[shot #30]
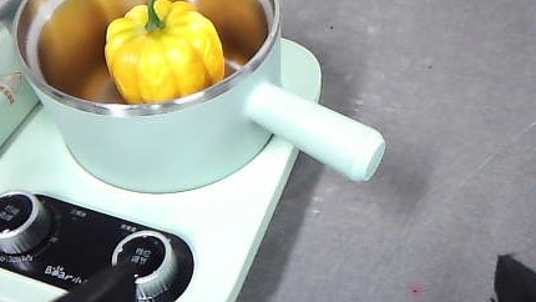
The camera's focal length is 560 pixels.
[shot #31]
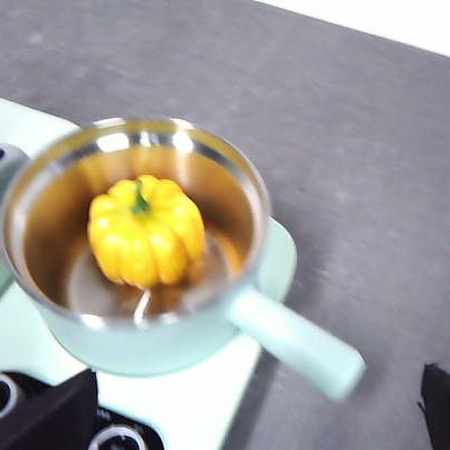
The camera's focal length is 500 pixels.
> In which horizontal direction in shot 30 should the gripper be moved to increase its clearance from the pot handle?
left
